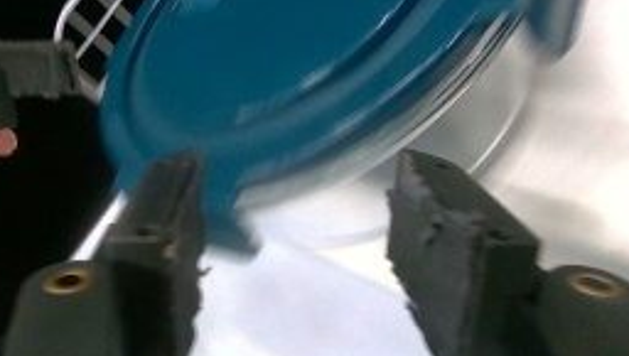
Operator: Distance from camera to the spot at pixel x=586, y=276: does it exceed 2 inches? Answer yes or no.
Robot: Yes
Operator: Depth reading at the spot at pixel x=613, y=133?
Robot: 14.1 inches
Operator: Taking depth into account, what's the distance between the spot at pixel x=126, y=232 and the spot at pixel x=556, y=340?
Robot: 2.3 inches
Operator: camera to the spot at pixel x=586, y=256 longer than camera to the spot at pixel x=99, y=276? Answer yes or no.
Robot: Yes
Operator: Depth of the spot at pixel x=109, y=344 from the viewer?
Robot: 2.3 inches
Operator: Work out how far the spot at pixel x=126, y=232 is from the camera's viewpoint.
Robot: 3.1 inches
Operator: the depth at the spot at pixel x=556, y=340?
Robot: 2.6 inches
